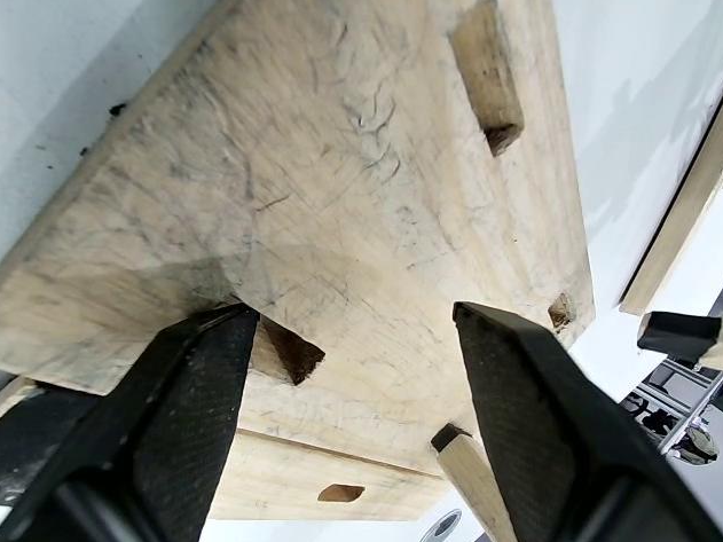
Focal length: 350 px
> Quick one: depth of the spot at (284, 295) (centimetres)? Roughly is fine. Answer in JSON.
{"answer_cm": 11}
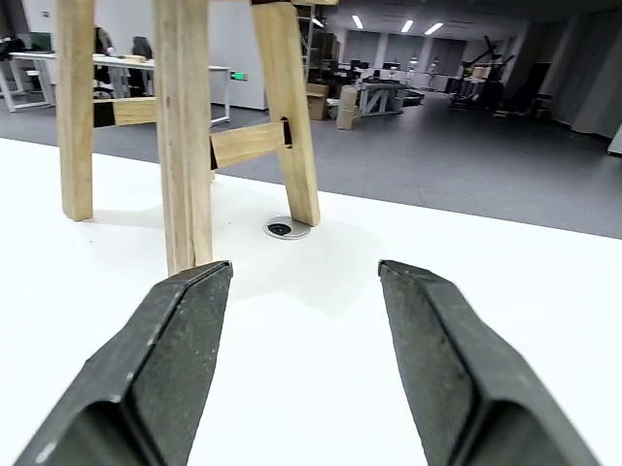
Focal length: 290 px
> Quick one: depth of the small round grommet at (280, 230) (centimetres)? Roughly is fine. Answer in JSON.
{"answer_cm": 38}
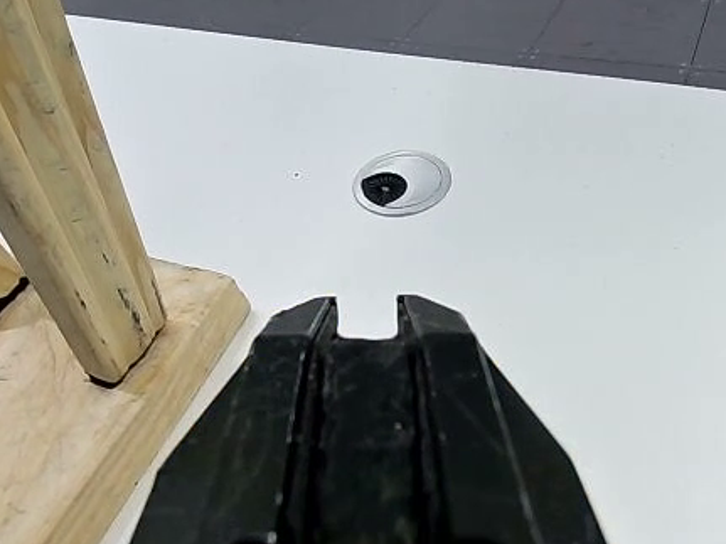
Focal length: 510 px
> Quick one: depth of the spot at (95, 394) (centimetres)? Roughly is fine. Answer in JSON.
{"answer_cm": 21}
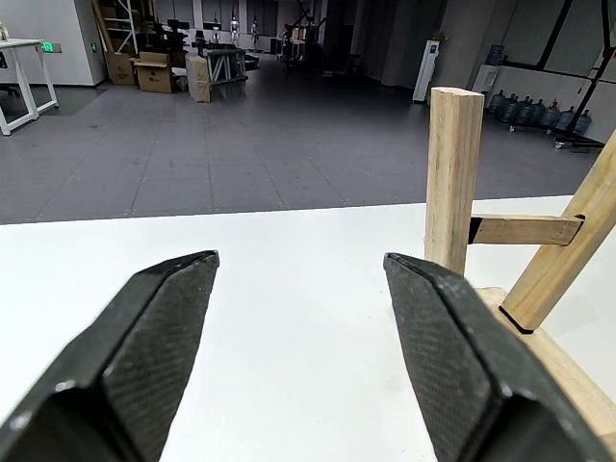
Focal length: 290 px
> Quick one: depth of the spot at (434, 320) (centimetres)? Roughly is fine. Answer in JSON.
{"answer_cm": 7}
